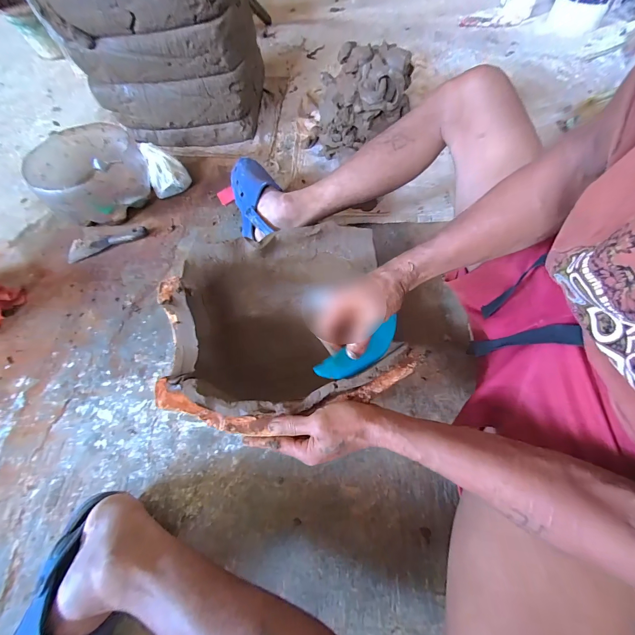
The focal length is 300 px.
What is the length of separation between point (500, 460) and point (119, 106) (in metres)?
1.060

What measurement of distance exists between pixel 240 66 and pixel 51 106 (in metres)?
0.794

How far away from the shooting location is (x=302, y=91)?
0.948 m

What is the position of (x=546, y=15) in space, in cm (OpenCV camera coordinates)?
(79.0, -104.0, 104.0)

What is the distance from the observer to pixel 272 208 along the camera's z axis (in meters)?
0.593

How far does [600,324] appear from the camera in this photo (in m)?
0.277

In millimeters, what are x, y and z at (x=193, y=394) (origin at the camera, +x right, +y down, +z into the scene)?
(-148, 91, 360)

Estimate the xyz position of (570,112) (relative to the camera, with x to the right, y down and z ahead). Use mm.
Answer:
(670, -541, 798)

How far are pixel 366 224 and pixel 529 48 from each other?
90.1 cm

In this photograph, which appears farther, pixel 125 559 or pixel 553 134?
pixel 553 134

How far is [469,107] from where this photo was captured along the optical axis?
49.1 cm

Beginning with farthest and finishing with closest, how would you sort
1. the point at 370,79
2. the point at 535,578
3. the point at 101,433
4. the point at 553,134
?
the point at 553,134 > the point at 370,79 > the point at 101,433 > the point at 535,578

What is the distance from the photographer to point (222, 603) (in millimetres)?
307

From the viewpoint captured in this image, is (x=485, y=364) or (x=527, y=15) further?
(x=527, y=15)

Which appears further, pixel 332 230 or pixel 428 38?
pixel 428 38

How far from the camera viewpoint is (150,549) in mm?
355

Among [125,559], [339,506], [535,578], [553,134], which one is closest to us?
[535,578]

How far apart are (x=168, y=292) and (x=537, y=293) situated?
515mm

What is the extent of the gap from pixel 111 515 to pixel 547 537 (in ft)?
1.592

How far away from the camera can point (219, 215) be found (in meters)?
0.736

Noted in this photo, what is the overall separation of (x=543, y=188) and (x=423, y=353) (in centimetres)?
30.6

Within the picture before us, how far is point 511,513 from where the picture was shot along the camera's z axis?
11.19 inches

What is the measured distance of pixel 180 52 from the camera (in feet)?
2.167
